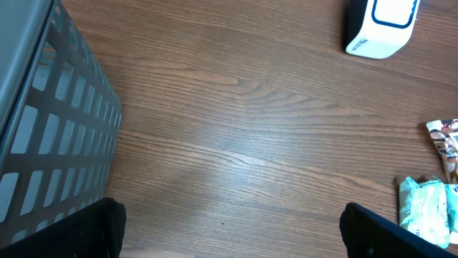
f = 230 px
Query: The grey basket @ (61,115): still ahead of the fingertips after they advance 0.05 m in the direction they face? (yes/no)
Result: yes
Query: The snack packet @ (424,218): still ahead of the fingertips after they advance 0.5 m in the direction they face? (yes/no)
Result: no
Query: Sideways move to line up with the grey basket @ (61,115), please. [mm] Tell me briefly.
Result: The side-to-side move that centers the gripper on the grey basket @ (61,115) is 113 mm left.
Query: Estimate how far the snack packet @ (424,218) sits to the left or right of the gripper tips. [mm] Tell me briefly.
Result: The left/right gap between the gripper fingers and the snack packet @ (424,218) measures 320 mm right.
